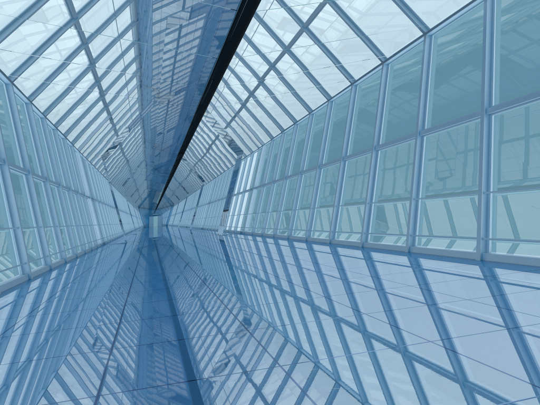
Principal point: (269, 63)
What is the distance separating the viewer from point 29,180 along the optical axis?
1074 centimetres

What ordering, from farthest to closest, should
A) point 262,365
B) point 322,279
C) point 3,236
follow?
1. point 3,236
2. point 322,279
3. point 262,365

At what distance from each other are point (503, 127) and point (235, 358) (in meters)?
49.0

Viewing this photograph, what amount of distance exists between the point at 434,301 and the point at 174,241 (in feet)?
57.1

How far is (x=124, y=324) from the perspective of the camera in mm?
4045

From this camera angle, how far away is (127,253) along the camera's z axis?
44.9ft

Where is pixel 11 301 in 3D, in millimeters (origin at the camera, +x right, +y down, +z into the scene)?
(-3404, 3132, 5875)

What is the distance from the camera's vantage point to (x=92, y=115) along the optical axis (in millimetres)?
13844

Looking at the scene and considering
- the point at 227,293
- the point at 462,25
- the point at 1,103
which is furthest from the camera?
the point at 462,25

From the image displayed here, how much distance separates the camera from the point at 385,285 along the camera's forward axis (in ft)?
16.6

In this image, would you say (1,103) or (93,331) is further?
(1,103)

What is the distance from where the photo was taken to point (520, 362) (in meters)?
2.42

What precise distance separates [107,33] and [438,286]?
19.9 ft

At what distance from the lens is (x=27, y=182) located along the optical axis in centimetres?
1072

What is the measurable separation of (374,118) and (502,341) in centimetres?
3657

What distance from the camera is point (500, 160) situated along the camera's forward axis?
43.7m

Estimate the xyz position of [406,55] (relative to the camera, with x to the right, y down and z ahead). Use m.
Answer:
(13.88, -0.84, 45.29)

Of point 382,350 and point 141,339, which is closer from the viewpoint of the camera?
point 382,350

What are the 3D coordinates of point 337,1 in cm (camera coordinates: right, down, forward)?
(101, -93, 672)

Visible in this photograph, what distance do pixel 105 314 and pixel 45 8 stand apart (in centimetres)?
451

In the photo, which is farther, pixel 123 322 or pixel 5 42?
pixel 5 42

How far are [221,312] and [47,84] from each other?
8.78 metres

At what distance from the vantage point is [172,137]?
1579cm
